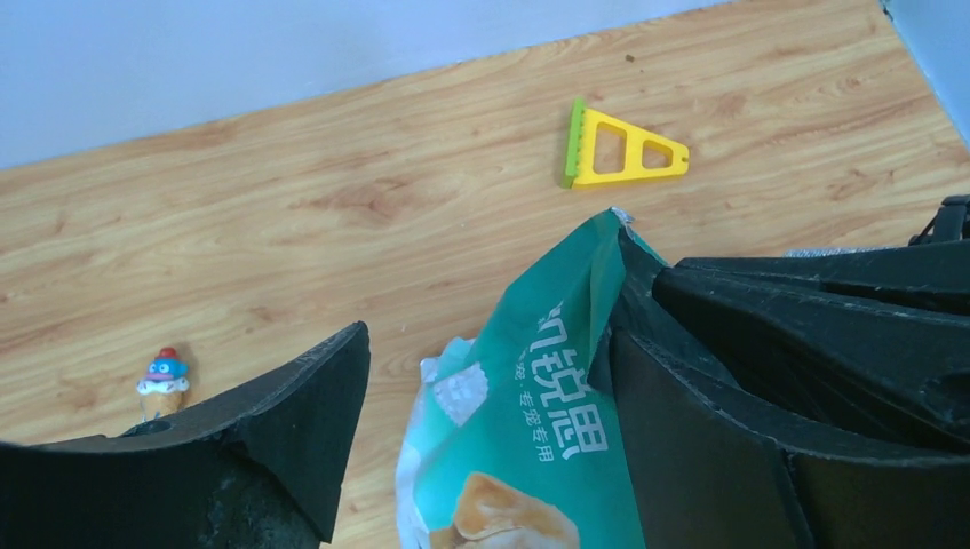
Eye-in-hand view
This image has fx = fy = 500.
the small figurine left/right of gripper: left
end effector to the small figurine axial: 12.4 cm
